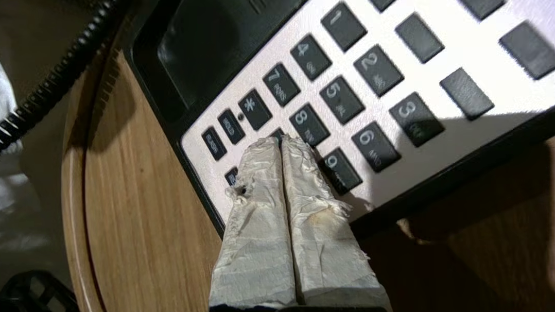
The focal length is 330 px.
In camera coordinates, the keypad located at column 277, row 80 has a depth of 12.8 centimeters.
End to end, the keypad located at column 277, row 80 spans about 1.5 centimeters.
